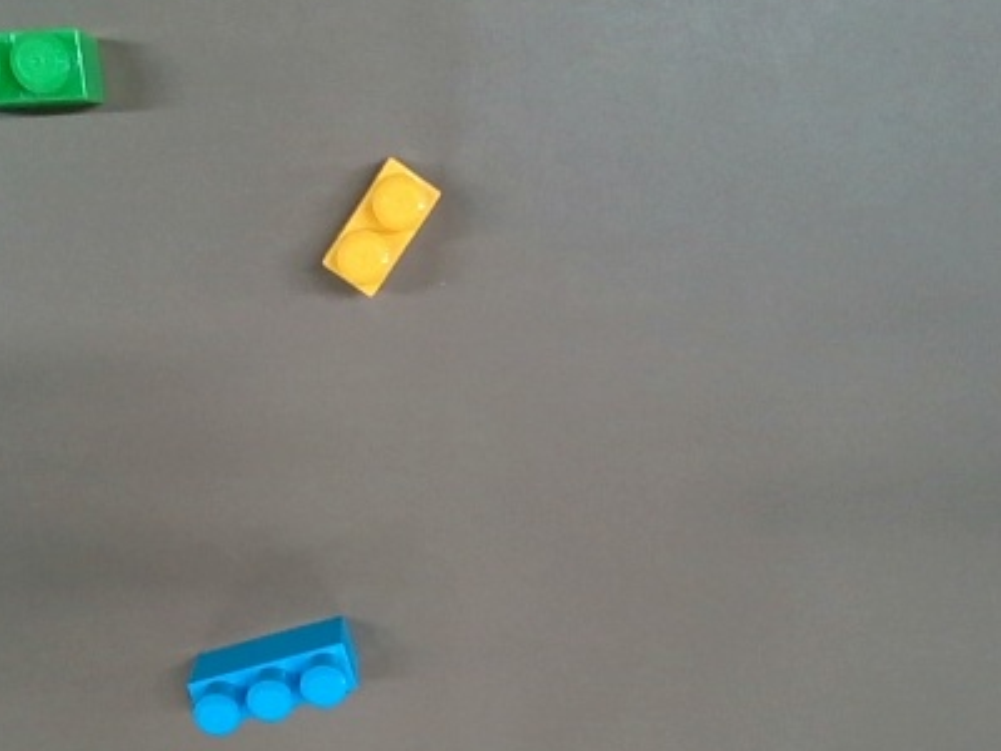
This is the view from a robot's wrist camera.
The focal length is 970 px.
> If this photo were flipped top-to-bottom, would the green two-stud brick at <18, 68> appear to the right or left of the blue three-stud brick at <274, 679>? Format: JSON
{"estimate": "left"}
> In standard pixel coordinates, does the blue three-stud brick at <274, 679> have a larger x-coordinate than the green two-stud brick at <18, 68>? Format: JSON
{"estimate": "yes"}
